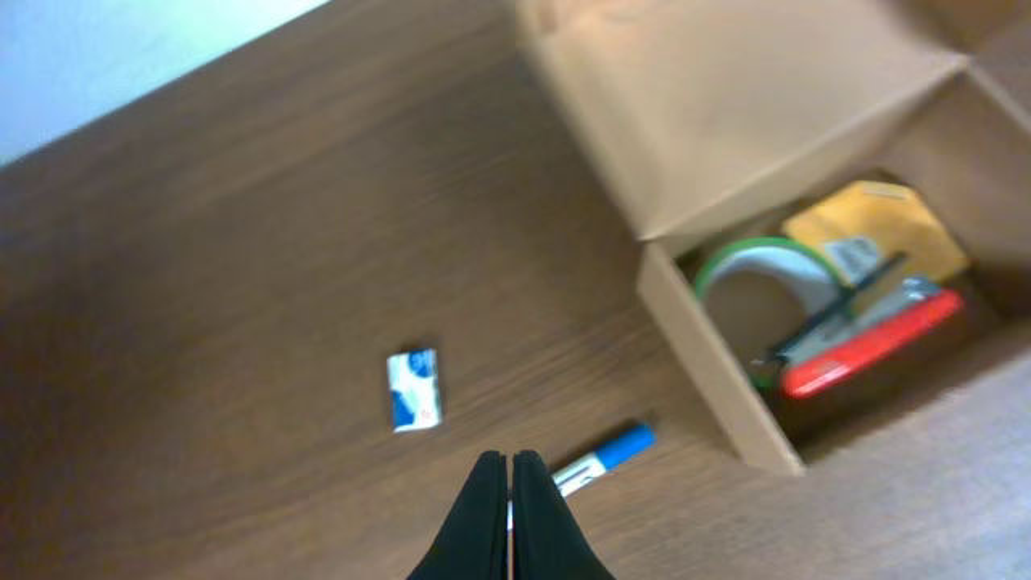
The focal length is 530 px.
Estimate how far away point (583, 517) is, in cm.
34.4
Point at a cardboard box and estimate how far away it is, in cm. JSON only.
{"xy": [743, 102], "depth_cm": 28.3}
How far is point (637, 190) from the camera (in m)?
0.282
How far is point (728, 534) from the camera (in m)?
0.327
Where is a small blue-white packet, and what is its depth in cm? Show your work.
Pixel: (409, 364)
Endpoints: (410, 352), (418, 429)
Size in the image = √((418 - 410)² + (429 - 352)²) = 77 px
Physical size ≈ 5.4 cm
Depth = focal length × physical size / size in the image = 530 × 5.4 / 77 = 37.2 cm
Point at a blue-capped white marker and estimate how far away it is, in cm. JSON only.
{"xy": [617, 450], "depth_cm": 33.8}
